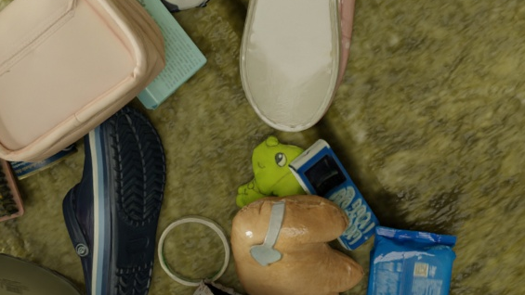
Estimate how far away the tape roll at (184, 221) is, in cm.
100.8
